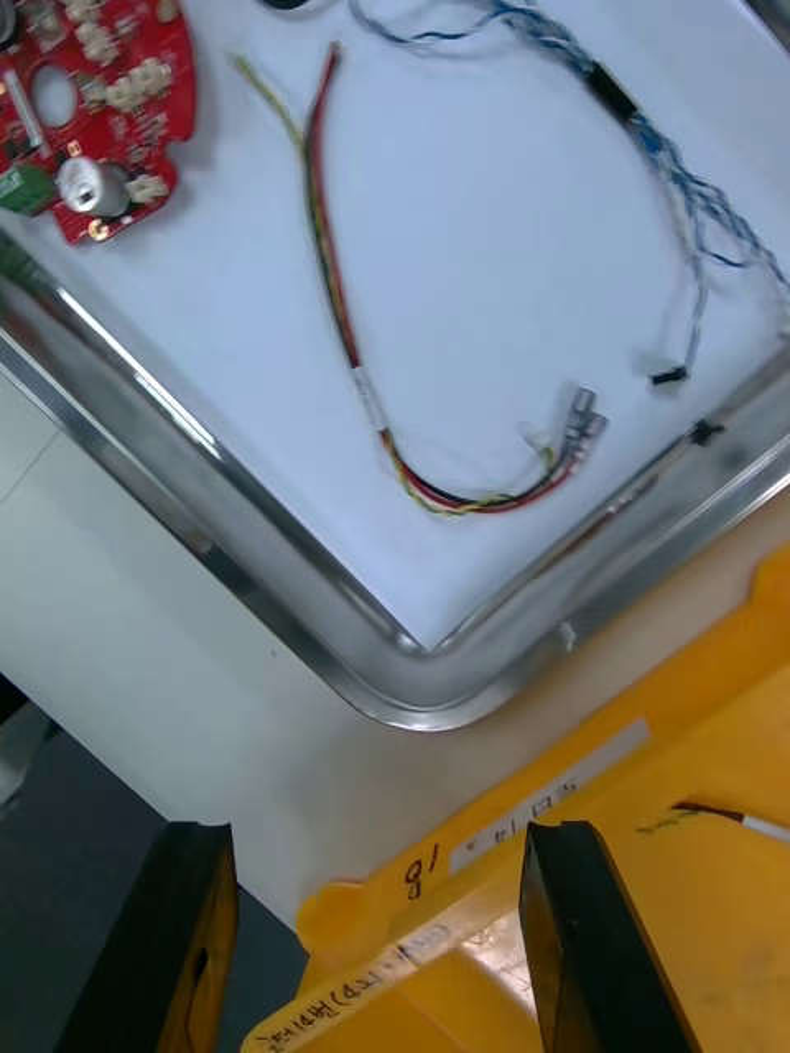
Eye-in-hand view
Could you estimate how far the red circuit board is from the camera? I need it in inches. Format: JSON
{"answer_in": 7.7}
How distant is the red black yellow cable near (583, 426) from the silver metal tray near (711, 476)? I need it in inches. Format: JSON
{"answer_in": 1.7}
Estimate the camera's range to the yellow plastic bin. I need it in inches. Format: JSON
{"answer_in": 8.5}
